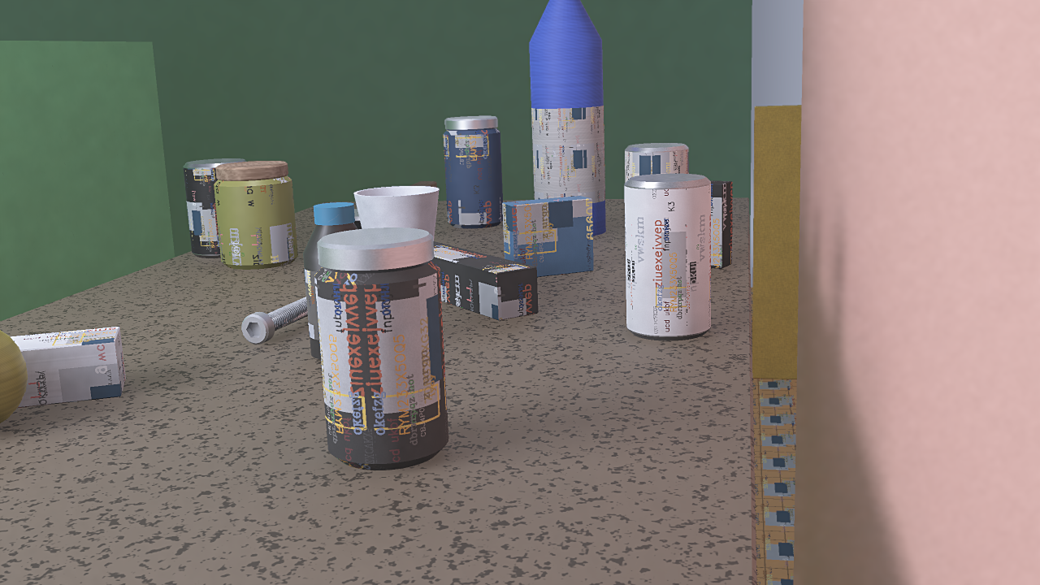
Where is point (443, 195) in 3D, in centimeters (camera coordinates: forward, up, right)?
(433.4, 38.5, -30.4)

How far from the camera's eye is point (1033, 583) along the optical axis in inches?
12.04

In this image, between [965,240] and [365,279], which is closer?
[965,240]

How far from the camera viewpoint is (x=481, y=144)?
1.40m

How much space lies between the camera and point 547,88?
1296mm

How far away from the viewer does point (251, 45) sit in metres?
3.65

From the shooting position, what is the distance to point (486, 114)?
14.588 ft

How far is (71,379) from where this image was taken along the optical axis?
736mm

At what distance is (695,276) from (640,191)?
7.7 cm

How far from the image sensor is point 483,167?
1.41m

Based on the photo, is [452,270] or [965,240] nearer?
[965,240]

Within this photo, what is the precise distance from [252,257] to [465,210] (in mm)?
324

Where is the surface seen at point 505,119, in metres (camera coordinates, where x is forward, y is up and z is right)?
(4.529, 0.715, -0.059)

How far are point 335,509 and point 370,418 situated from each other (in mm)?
57

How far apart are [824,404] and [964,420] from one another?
0.72 metres

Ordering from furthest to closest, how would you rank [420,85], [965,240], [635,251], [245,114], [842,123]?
[420,85] → [245,114] → [842,123] → [635,251] → [965,240]

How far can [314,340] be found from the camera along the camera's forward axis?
2.702 feet
